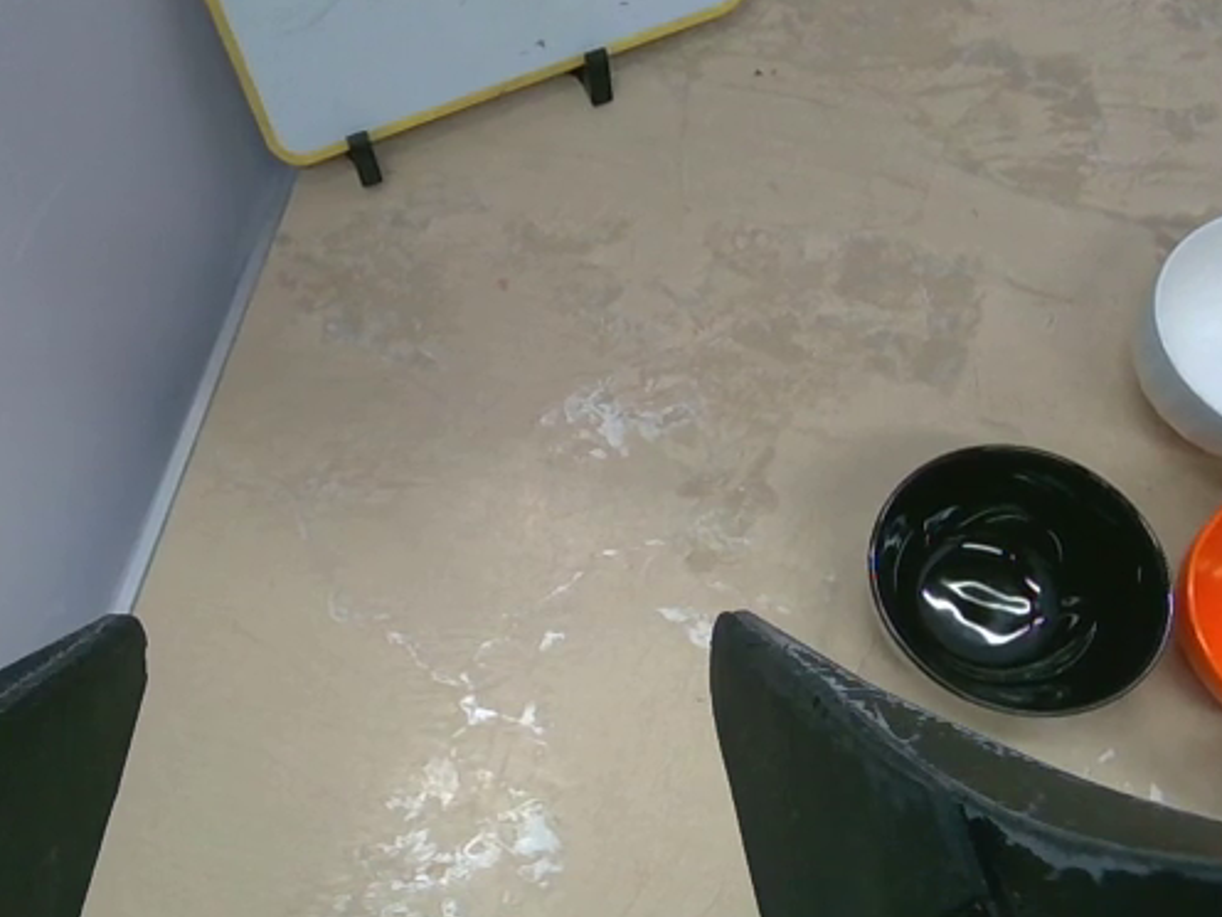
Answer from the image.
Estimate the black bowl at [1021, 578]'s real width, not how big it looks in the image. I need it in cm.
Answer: About 11.2 cm.
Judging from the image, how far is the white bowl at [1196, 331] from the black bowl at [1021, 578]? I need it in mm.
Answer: About 143 mm.
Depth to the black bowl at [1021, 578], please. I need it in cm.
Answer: About 41.4 cm from the camera.
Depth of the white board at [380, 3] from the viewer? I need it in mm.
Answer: Depth: 523 mm.
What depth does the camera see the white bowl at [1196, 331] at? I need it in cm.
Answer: It's about 43.0 cm away.
